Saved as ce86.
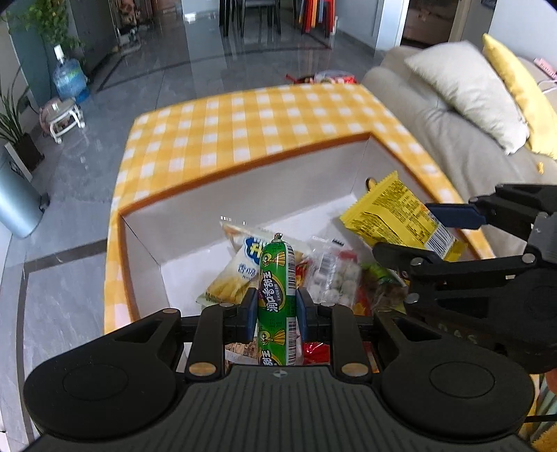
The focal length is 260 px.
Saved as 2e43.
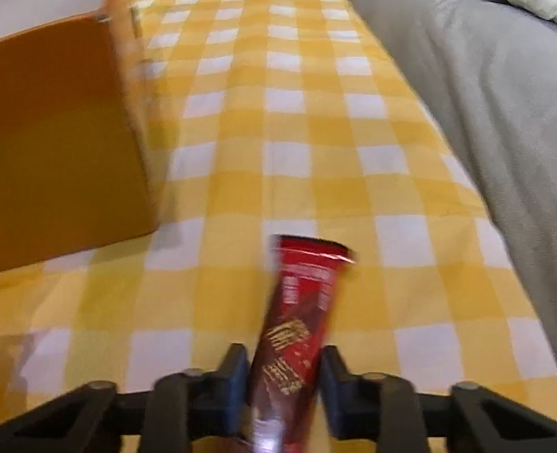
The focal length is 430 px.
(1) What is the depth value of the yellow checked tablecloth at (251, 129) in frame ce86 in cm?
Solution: 45.3 cm
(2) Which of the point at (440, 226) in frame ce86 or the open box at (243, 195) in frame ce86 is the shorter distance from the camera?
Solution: the point at (440, 226) in frame ce86
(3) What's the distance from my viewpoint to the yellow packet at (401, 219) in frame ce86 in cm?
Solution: 16.9 cm
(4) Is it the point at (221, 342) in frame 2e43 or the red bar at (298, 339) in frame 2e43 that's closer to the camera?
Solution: the red bar at (298, 339) in frame 2e43
